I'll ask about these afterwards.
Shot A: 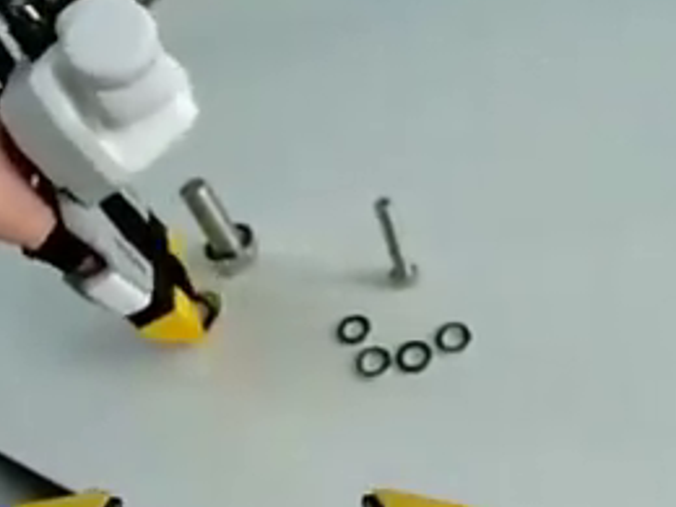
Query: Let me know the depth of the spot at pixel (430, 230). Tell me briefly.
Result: 33.0 cm from the camera.
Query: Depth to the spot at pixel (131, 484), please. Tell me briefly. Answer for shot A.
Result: Estimated at 26.8 cm.
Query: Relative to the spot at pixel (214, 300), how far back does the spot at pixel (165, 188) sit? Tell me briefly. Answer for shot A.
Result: Estimated 10.5 cm.
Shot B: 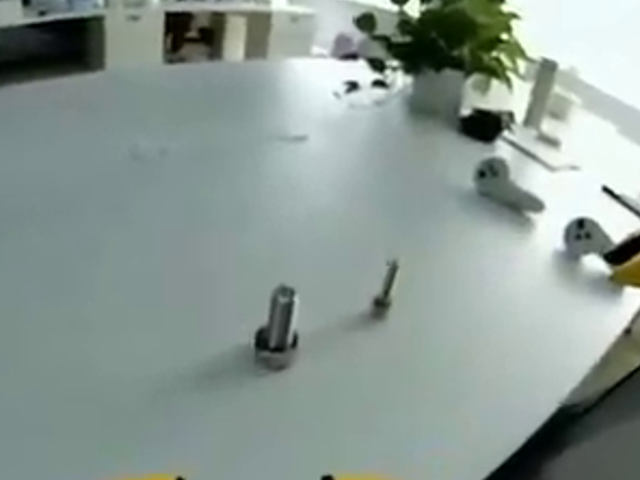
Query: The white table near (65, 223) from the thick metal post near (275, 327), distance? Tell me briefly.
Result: That's roughly 29.7 cm.
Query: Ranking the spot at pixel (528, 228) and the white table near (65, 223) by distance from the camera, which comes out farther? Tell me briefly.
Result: The spot at pixel (528, 228) is the more distant one.
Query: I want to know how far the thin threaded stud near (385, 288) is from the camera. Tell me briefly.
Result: Depth: 42.2 cm.
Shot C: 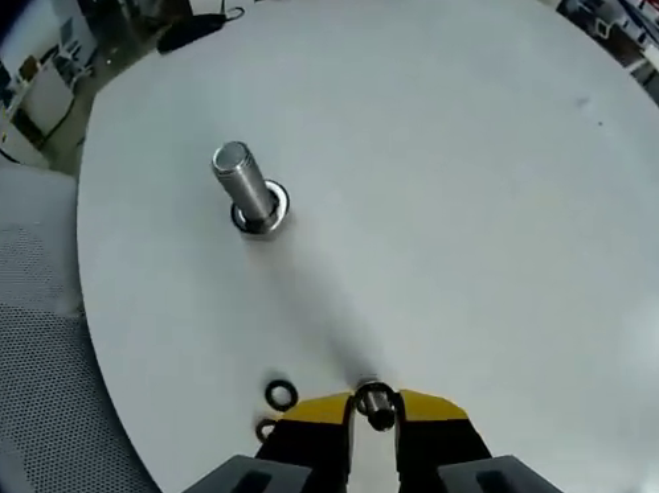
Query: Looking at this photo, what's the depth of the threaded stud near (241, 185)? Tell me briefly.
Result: It's about 12.5 cm away.
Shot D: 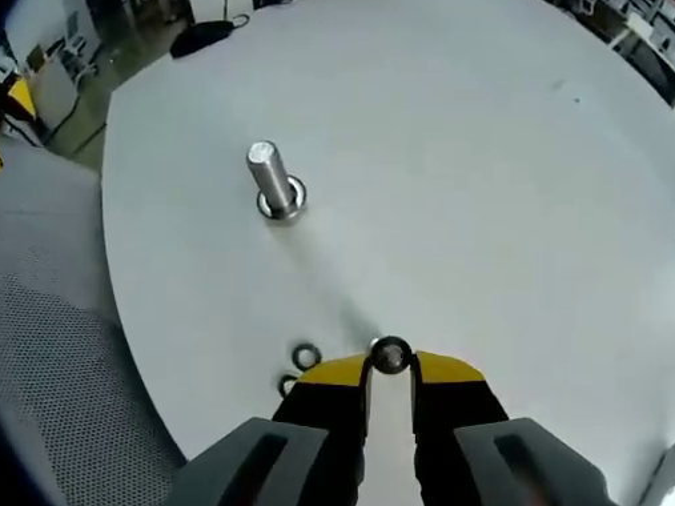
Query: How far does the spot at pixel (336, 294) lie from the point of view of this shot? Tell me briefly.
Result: It's 18.4 cm away.
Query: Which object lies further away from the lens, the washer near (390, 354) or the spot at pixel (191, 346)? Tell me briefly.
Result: Probably the spot at pixel (191, 346).
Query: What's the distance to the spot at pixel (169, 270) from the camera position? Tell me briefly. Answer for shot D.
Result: The depth is 19.8 cm.
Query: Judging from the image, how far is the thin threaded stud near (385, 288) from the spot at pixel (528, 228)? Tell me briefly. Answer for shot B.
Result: 36.0 cm
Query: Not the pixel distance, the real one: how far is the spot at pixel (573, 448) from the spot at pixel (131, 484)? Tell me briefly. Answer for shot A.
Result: Around 22.7 cm, point to point.
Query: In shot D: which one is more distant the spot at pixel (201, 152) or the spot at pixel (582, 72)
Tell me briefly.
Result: The spot at pixel (582, 72), by depth.
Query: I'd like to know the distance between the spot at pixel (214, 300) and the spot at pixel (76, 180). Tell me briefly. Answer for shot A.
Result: Just about 14.8 cm.
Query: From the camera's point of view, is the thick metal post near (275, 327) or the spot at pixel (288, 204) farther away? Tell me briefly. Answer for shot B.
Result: The spot at pixel (288, 204) is deeper.
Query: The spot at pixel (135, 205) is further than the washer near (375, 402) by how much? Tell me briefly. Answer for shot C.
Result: Looks like 8.2 cm.
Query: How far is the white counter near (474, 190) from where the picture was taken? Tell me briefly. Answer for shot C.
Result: About 17.7 cm.
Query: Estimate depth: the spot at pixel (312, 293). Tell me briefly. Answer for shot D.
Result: Looks like 18.6 cm.
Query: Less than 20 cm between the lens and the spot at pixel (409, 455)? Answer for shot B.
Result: No.
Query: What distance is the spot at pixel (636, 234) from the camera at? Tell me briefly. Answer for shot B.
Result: 28.3 cm from the camera.
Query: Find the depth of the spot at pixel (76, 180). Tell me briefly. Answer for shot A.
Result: 20.9 cm, roughly.
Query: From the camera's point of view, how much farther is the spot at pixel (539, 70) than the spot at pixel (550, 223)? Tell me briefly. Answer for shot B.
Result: About 43.4 cm.
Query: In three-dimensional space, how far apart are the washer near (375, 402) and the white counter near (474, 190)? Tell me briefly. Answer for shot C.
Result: That's roughly 15.3 cm.
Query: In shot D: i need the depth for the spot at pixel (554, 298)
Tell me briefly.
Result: I'd estimate 16.9 cm.
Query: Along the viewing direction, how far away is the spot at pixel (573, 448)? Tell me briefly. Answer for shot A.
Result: I'd say 22.1 cm.
